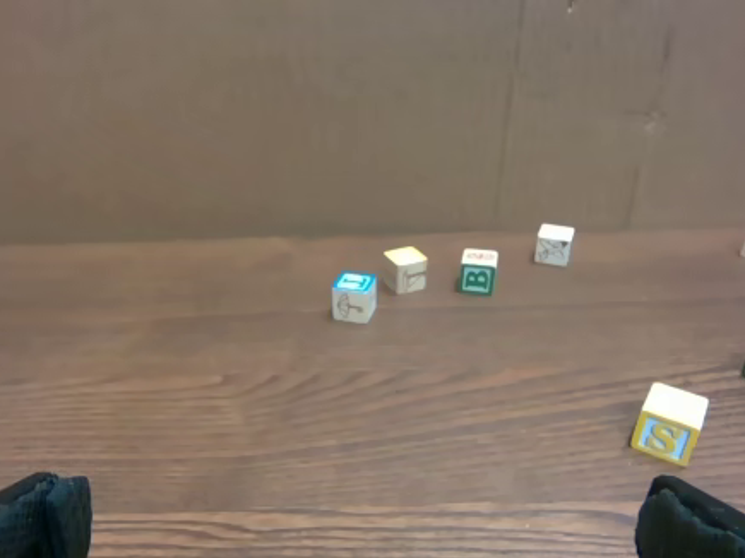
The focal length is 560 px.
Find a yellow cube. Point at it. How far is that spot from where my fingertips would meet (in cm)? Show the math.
Where the fingertips would meet: at (337, 506), depth ~ 9.5 cm
Yellow cube: at (673, 409), depth ~ 31.4 cm
Ahead = object depth - fingertip depth = 31.4 - 9.5 = 21.9 cm
Right of the fingertips ~ 18.9 cm
Down from the fingertips ~ 2.3 cm
Straight-line distance = sqrt(ahead**2 + right**2 + down**2) = sqrt(21.9**2 + 18.9**2 + 2.3**2) = 29.0 cm
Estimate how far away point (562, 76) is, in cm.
54.6
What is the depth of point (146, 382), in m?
0.40
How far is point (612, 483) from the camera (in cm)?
30.8
